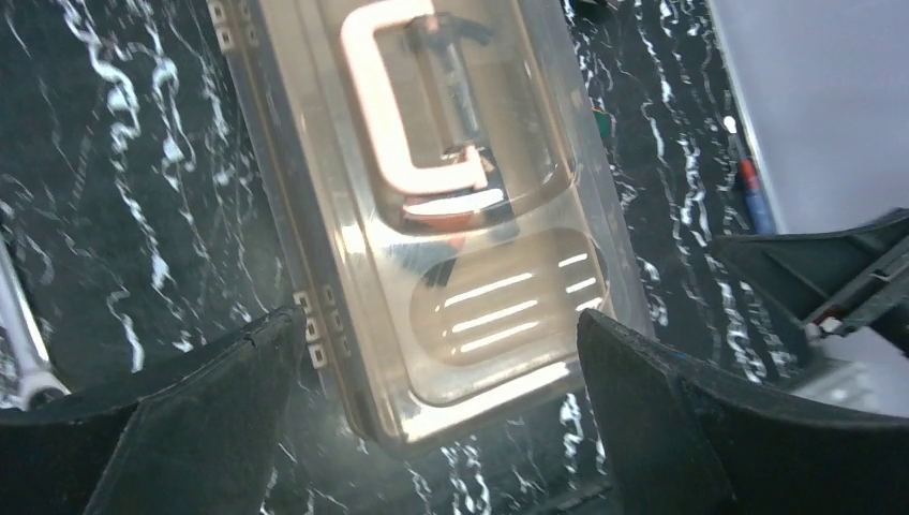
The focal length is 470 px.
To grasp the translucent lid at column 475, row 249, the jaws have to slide right.
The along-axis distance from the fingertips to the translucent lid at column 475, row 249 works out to 9.6 cm.
